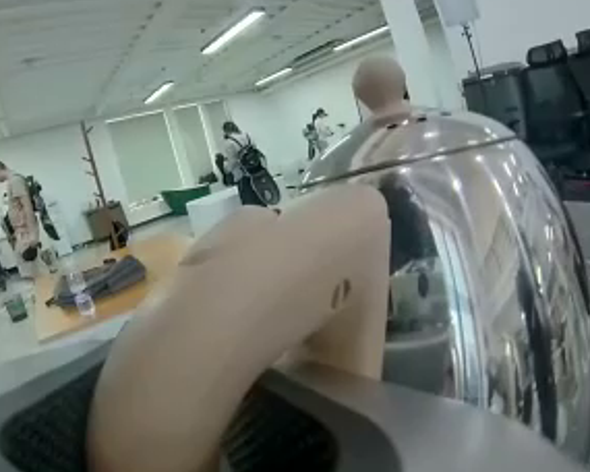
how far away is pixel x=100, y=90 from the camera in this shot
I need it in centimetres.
360.6 cm
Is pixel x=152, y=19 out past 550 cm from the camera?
no
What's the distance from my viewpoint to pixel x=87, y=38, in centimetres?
233.0 cm
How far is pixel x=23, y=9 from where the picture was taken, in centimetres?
137.4 cm
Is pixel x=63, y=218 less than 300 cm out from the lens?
no
